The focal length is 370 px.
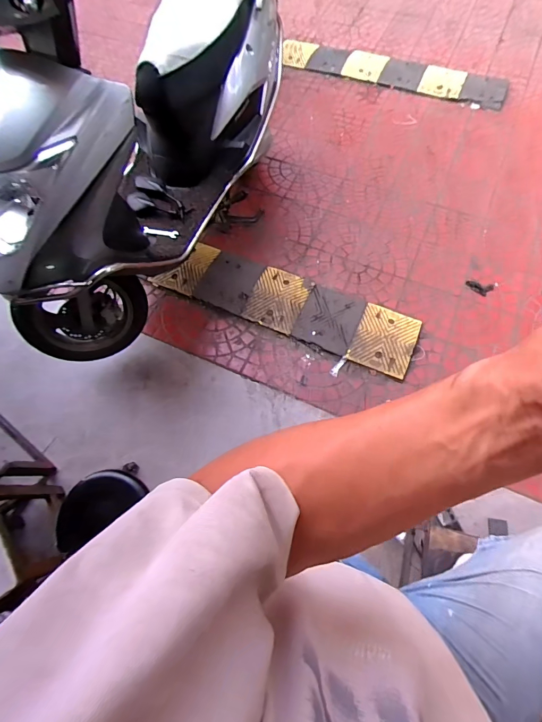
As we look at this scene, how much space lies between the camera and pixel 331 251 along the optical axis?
1784 millimetres

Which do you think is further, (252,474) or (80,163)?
(80,163)

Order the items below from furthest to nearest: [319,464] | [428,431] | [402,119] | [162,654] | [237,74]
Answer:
[402,119]
[237,74]
[319,464]
[428,431]
[162,654]

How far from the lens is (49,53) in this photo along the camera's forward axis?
879mm

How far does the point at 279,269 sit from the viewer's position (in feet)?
5.642

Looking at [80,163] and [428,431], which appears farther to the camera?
[80,163]

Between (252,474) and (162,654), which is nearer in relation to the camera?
(162,654)

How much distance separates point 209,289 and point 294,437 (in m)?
1.519

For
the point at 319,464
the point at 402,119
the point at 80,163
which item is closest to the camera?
the point at 319,464

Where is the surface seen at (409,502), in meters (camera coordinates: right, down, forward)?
(0.084, 0.086, 0.223)

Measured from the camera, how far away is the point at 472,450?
203mm

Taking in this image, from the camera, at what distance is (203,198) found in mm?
1475

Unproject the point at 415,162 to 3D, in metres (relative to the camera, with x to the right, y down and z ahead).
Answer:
(0.783, -1.080, 2.003)

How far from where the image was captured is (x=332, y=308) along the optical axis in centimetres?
161.6

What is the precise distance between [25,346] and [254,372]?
1.020 meters

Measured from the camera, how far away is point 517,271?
5.794 ft

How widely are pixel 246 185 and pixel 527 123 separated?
5.327 feet

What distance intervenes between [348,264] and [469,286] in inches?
21.78

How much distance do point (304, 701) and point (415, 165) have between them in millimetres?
2306

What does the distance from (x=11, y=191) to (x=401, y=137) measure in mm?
1983

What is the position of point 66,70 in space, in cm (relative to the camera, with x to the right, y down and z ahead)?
(-48.0, -68.3, 86.6)

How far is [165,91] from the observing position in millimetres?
1233

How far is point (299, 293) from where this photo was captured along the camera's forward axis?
1652 mm
